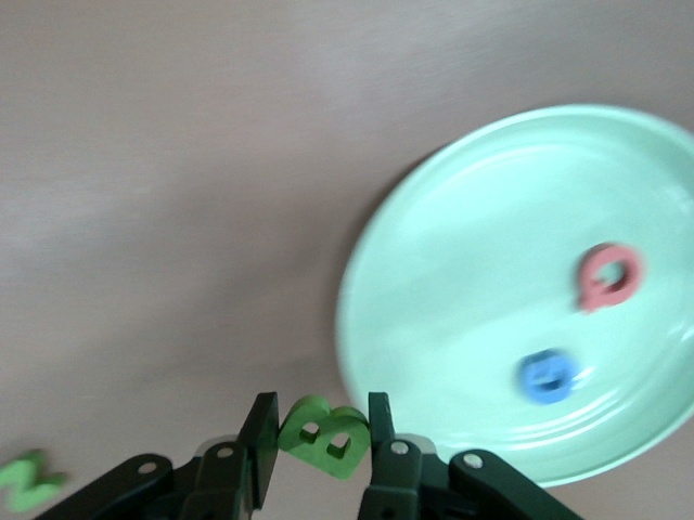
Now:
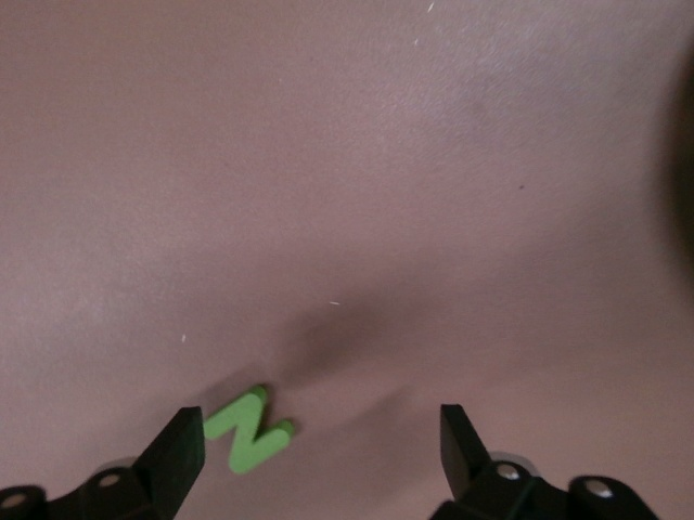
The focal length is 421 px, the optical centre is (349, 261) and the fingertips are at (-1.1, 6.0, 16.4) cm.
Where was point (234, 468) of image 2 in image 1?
[10, 509]
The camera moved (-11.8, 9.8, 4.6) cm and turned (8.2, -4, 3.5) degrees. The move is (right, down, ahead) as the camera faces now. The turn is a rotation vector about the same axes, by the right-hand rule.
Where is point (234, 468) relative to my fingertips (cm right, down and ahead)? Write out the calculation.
Match in image 1: (10, 509)
Lens distortion: small
With the camera's turn undone = (10, 509) rotated by (-8.2, 4, -3.5) degrees = (42, 603)
Shift in x = 42 - 234 = -192 px
Pixels from centre = 42 - 349 = -307 px
Depth = (focal length × move right - pixels from centre × move ahead) / shift = (421 × (-11.8) - (-307) × 4.6) / (-192) = (-4967.8 - (-1412.2)) / (-192) = -3555.6 / (-192) = 18.5 cm
Right of the camera = (x - centre x) × depth / focal length = (234 - 349) × 18.5 / 421 = -5.1 cm
Down from the camera = (y - centre y) × depth / focal length = (468 - 261) × 18.5 / 421 = 9.1 cm
From the fingertips = (right, down, depth) - fingertips = (-5.1, 9.1, 18.5) - (-1.1, 6.0, 16.4) = (-4.0, 3.1, 2.1) cm
Is that point where the fingertips would close? no
